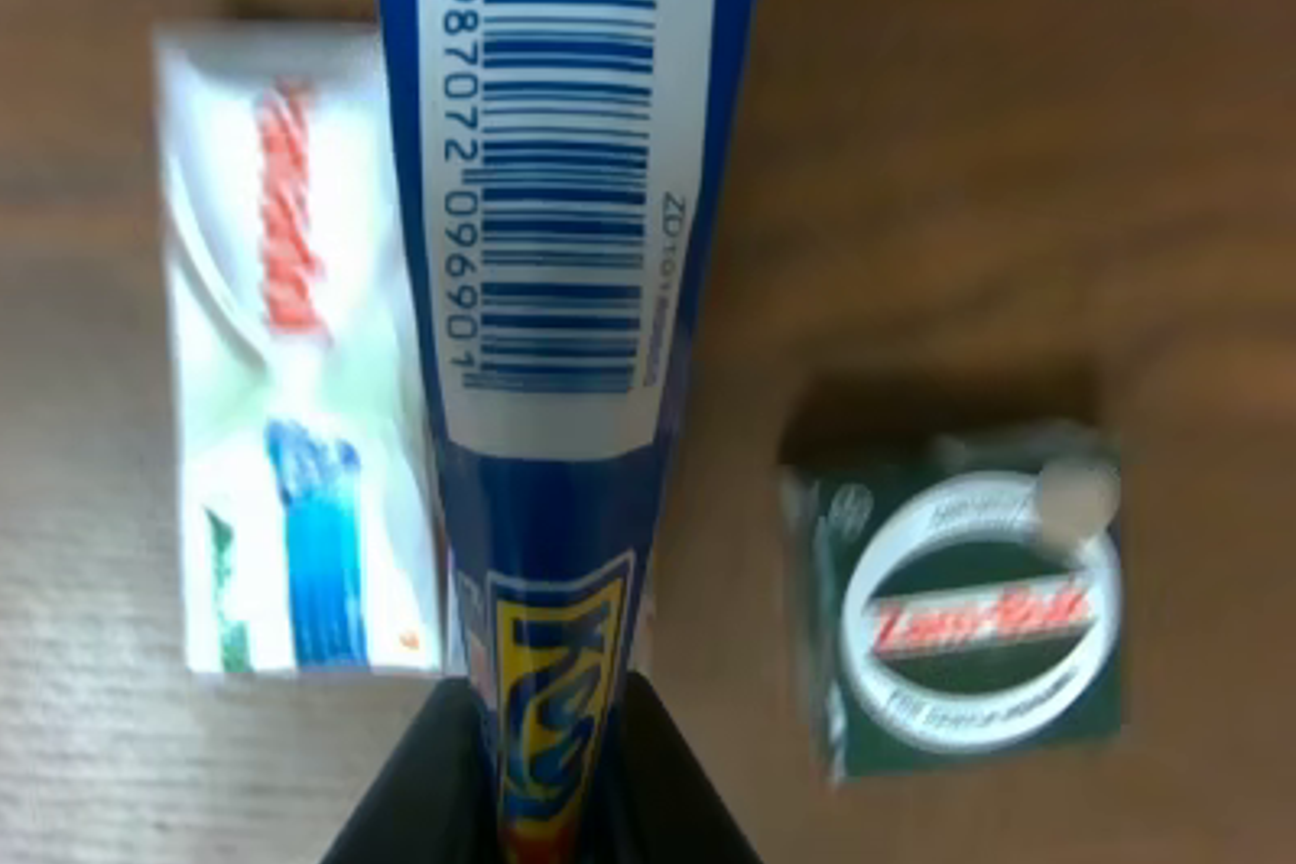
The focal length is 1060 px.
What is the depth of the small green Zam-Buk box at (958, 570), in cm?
21.3
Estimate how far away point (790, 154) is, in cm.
22.0
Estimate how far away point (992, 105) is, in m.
0.220
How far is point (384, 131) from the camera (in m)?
0.189
